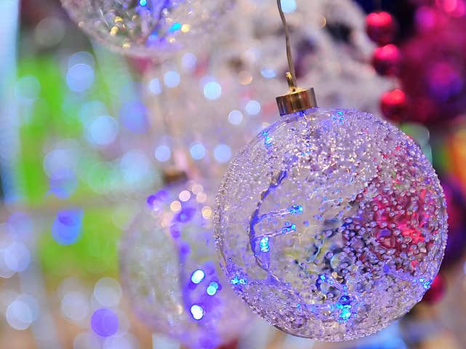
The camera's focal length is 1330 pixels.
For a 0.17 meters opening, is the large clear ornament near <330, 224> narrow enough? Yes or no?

yes

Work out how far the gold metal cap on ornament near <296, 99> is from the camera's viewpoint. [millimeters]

591 millimeters

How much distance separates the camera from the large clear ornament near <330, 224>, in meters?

0.564 meters

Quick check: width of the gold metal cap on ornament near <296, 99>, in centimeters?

1.8 centimeters

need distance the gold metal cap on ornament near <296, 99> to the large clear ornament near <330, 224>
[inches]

2.5 inches

